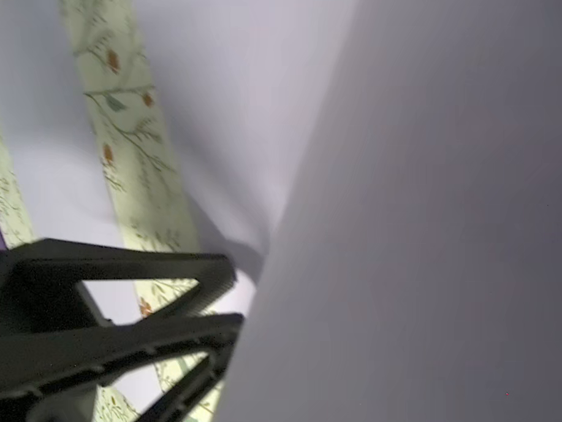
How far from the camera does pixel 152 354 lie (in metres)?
0.116

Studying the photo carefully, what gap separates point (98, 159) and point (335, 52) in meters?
0.185

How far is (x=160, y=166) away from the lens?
0.199 metres

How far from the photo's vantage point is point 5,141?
389 mm

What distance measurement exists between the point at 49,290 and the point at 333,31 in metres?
0.126

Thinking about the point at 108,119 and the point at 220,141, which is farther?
the point at 108,119

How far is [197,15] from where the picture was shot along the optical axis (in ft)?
0.481

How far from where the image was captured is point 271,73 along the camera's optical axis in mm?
128

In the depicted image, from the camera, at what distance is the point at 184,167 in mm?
183

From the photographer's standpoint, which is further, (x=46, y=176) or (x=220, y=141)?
(x=46, y=176)

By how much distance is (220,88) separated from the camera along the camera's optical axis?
0.486 feet

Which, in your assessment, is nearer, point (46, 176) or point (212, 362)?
point (212, 362)

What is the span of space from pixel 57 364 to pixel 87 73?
0.167 metres

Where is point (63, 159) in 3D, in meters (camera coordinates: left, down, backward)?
(0.150, -0.033, -0.291)

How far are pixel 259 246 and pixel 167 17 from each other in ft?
0.290

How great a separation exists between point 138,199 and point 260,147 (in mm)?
110

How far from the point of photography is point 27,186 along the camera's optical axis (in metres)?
0.376

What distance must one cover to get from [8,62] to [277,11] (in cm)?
28.4

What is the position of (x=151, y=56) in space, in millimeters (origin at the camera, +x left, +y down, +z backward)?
(54, -60, -178)

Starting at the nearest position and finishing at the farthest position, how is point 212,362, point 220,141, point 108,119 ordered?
1. point 212,362
2. point 220,141
3. point 108,119

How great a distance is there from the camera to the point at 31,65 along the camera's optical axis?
283 mm

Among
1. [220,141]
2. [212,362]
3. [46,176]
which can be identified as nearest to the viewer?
[212,362]

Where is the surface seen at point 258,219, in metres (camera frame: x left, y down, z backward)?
(0.008, 0.003, -0.154)
